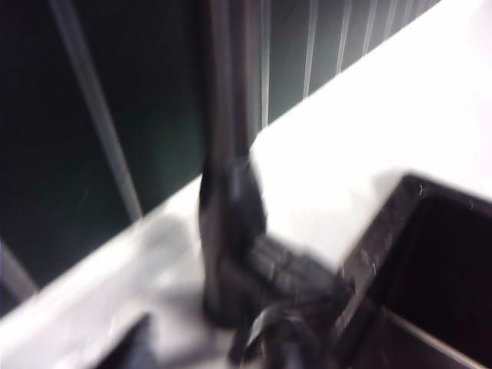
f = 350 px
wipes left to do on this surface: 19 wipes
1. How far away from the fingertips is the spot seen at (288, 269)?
0.082 m
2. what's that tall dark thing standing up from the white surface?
it looks like a dark faucet.
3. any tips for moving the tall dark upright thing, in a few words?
go gently, don't yank or force it
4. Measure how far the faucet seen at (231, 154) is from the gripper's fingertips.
0.078 m
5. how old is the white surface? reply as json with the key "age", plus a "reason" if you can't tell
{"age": null, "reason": "can't tell the age from a photo"}
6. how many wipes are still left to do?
there are 19 wipes left to do.
